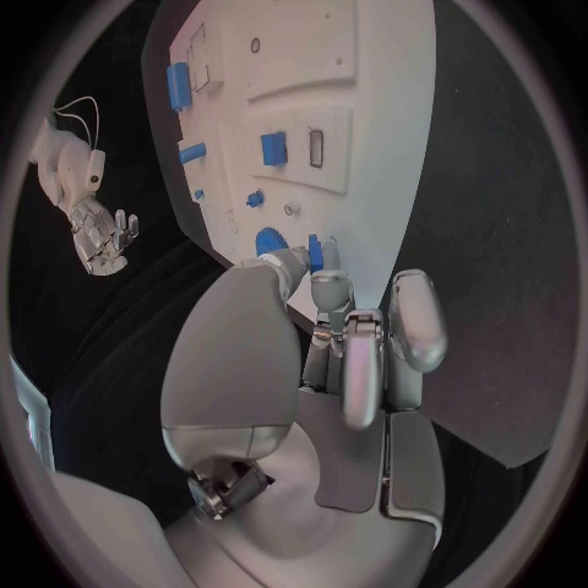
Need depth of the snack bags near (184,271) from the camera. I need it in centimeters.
Not in view.
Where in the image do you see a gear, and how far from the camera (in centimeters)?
(267,243), 20.2 centimetres
